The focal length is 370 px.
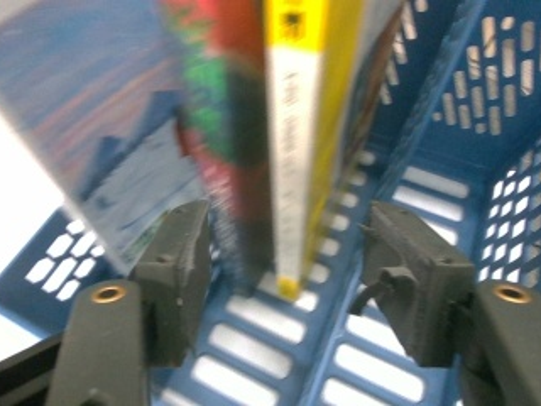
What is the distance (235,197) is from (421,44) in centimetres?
18.0

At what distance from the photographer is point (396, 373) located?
241mm

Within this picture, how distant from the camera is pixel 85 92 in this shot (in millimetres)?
163

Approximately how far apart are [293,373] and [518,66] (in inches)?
9.49

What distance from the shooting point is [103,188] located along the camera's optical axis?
202 millimetres

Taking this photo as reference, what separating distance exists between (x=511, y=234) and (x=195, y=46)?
226 millimetres

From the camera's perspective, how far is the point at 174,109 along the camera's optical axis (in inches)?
8.75

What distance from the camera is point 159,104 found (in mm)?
209

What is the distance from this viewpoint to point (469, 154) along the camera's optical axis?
0.303 m

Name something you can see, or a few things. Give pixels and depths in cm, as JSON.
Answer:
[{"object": "upright books", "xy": [295, 127], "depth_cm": 11.9}]

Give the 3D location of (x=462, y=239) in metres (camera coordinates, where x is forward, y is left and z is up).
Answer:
(0.289, -0.148, -0.028)

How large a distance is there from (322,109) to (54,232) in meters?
0.171

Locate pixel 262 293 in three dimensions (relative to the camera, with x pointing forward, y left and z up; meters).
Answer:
(0.266, 0.006, -0.066)

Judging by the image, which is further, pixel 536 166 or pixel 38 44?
pixel 536 166

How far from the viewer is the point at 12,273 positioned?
0.612 feet

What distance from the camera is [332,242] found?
11.34 inches

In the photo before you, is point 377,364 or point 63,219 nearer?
point 63,219

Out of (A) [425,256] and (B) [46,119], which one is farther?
(B) [46,119]
